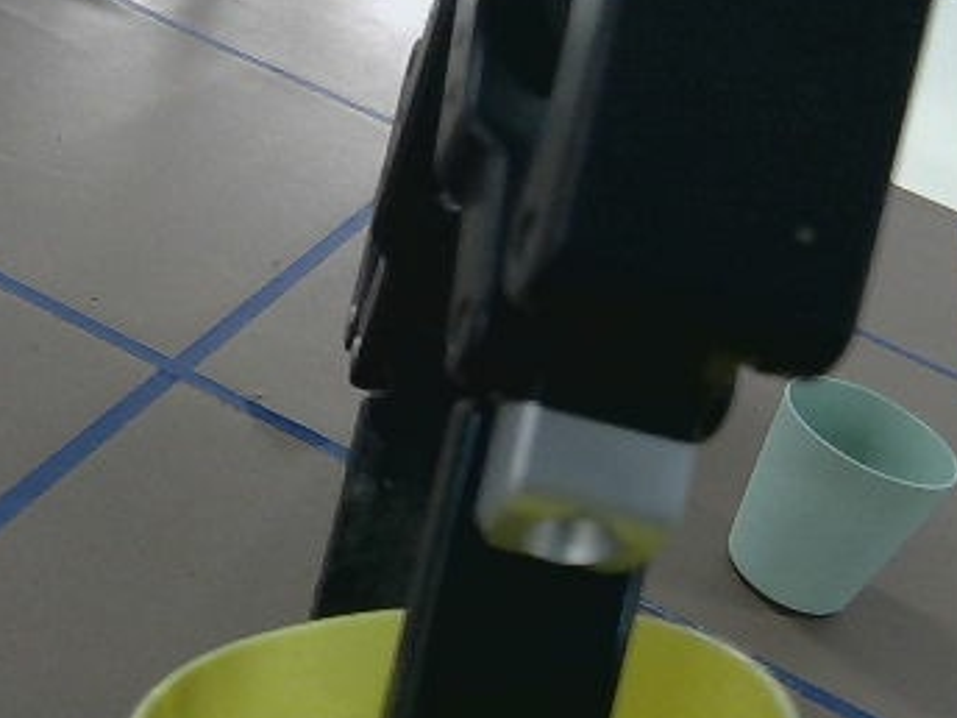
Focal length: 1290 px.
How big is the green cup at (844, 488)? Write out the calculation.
Physical span ≈ 10.4 cm
Endpoints: (786, 605), (889, 398)
Span in pixels = sqrt((889 - 786)^2 + (605 - 398)^2) = 231 px
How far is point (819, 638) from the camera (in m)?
0.56
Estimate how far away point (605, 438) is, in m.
0.12
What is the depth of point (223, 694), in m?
0.16
